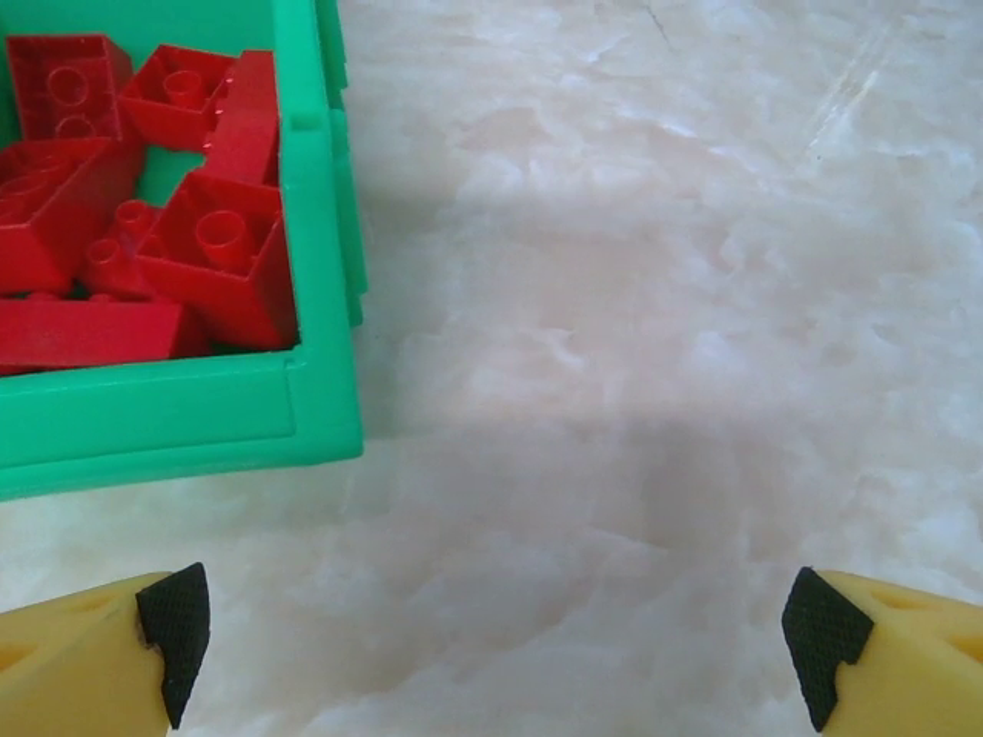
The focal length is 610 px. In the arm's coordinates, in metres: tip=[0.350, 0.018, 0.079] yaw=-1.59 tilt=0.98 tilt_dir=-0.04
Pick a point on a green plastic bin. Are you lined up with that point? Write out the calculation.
Green plastic bin: at (185, 415)
Where the gripper would land if lowered straight down: (487, 651)
Offset right in the picture ~ -0.069 m
Offset up in the picture ~ 0.045 m
Picture right, in the arm's axes = (cos(yaw), sin(yaw)) = (cos(-1.59), sin(-1.59)) = (-0.019, -1.000)
Picture up, in the arm's axes = (-sin(yaw), cos(yaw)) = (1.000, -0.019)
Move = offset right * picture right + offset up * picture up = -0.069 * (-0.019, -1.000) + 0.045 * (1.000, -0.019) = (0.046, 0.068) m
Goal = tip + move = (0.350, 0.018) + (0.046, 0.068) = (0.396, 0.086) m
Length of the move = sqrt(0.046**2 + 0.068**2) = 0.082 m
Lined up (within 0.02 m)? 0.082 >= 0.02, so no
